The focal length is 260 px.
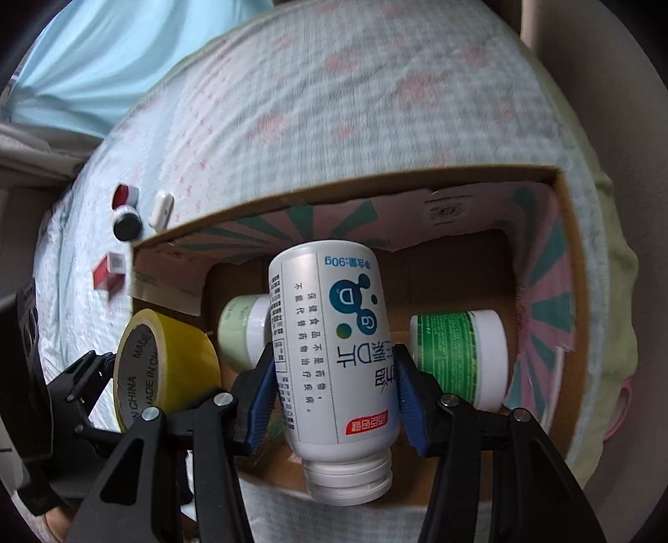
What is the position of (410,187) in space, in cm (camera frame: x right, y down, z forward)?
(3.5, -4.5, 10.8)

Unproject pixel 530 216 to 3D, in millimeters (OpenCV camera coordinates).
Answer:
(113, -40, 112)

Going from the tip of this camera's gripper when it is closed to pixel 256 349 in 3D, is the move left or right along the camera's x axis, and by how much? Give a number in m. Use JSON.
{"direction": "left", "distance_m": 0.054}

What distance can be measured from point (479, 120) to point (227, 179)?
27.7 cm

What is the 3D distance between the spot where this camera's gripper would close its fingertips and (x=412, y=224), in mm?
88

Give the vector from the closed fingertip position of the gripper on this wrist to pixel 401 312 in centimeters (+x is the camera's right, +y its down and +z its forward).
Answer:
(5.1, -1.5, 6.3)

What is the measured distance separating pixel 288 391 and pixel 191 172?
337 mm

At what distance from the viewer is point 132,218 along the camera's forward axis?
318 mm

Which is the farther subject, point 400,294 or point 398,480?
point 400,294

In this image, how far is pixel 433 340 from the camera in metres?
0.13

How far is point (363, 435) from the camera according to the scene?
81 mm

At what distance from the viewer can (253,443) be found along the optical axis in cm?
6.7

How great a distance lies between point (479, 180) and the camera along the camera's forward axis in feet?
0.32

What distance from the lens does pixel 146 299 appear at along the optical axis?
18.9 cm

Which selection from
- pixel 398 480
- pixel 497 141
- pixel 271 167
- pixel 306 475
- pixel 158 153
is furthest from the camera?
pixel 158 153

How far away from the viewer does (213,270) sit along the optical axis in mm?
255

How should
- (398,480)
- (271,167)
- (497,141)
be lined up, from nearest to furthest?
(398,480), (497,141), (271,167)

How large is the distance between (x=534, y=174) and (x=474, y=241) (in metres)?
0.09

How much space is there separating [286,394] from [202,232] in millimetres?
126

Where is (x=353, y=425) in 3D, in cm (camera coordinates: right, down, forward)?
(0.7, 5.0, 8.1)

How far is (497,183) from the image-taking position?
3.75 inches

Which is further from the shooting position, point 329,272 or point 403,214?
point 403,214

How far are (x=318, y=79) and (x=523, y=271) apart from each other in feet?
0.95

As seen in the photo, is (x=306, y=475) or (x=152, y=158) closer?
(x=306, y=475)

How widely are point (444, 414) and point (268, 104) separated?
342 mm

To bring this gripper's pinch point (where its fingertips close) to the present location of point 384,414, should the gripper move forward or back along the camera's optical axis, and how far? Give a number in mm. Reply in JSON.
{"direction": "back", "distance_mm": 43}

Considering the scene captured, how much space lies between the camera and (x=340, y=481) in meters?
0.08
